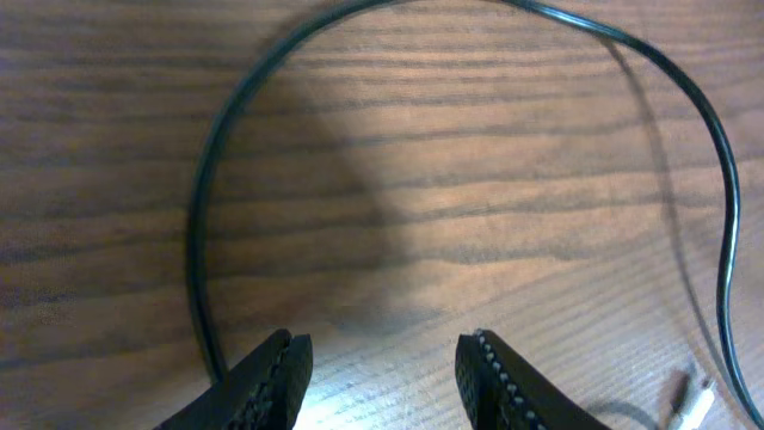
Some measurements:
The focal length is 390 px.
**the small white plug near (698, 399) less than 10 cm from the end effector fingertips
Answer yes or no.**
no

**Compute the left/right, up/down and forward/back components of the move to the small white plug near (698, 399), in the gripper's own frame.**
right: 15.3 cm, down: 9.0 cm and forward: 5.8 cm

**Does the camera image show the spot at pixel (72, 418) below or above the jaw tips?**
below

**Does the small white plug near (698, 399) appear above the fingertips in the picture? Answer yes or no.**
no

